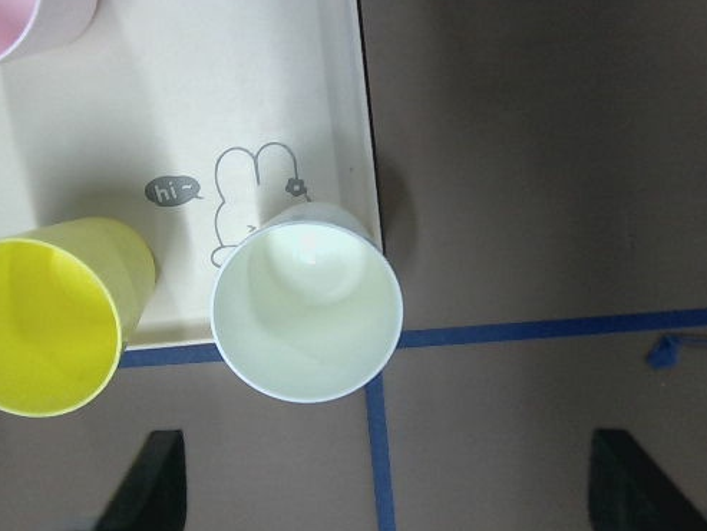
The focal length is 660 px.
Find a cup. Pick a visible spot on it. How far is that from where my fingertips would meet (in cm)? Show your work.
Where the fingertips would meet: at (393, 443), depth ~ 16.0 cm
Cup: at (38, 310), depth ~ 31.9 cm
Forward = object depth - fingertip depth = 31.9 - 16.0 = 15.9 cm
Right of the fingertips ~ -15.8 cm
Down from the fingertips ~ -0.7 cm
Distance = sqrt(forward**2 + right**2 + down**2) = sqrt(15.9**2 + (-15.8)**2 + (-0.7)**2) = 22.4 cm
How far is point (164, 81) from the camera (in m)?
0.327
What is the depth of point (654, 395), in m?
0.360
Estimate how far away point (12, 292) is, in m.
0.304
